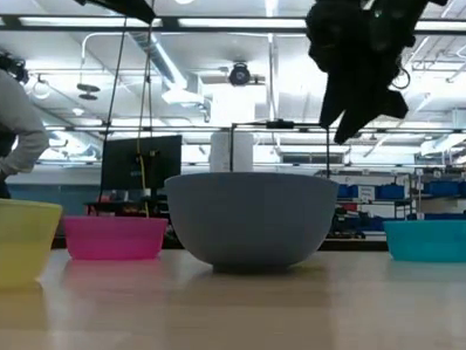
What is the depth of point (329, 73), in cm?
41.3
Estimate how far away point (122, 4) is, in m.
0.43
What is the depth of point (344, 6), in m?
0.36
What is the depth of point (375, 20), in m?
0.42
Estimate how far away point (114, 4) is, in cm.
43.0
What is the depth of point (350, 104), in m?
0.46
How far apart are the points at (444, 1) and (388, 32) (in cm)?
9.6
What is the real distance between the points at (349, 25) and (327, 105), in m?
0.09
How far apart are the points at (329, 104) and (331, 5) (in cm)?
9.6
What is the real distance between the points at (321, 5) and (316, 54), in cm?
9.7
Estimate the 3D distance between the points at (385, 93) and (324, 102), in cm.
10.6
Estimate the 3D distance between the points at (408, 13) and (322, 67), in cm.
11.9
